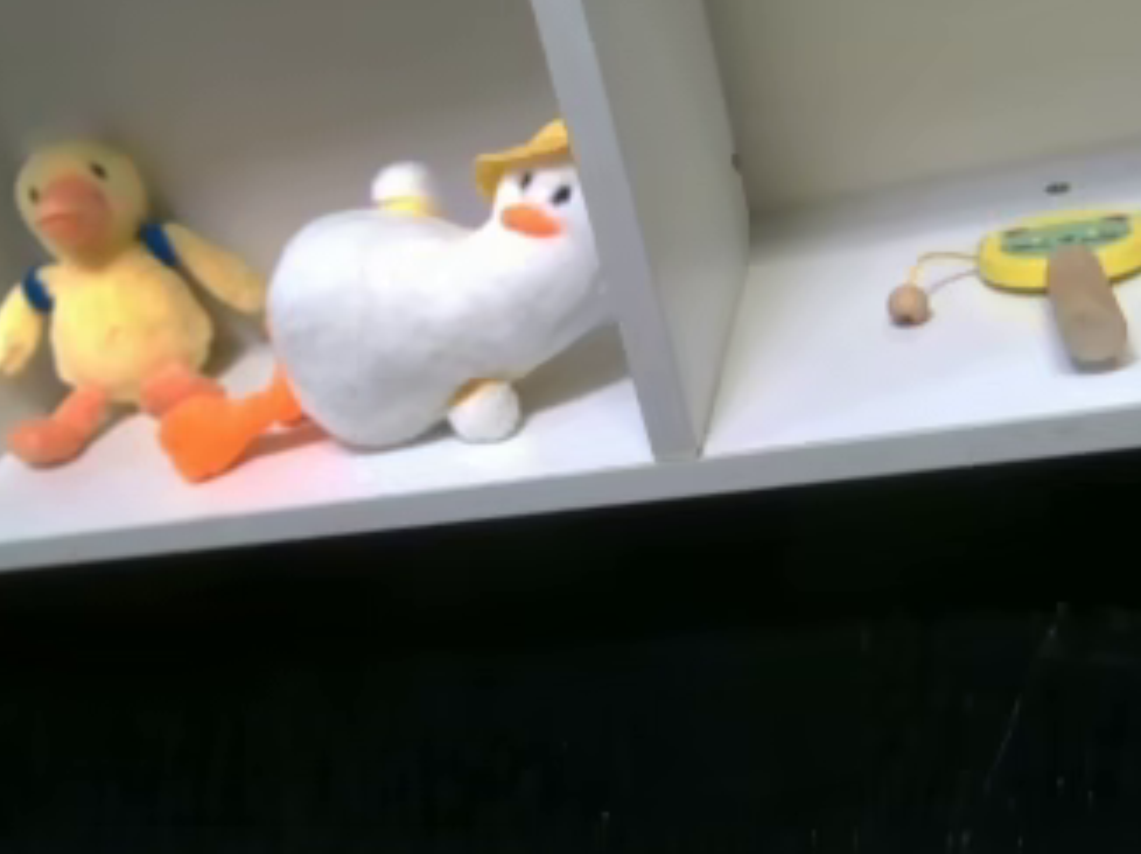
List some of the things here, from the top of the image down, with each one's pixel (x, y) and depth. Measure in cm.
1. white plush duck: [397, 320], 34.8 cm
2. orange toy: [204, 439], 40.3 cm

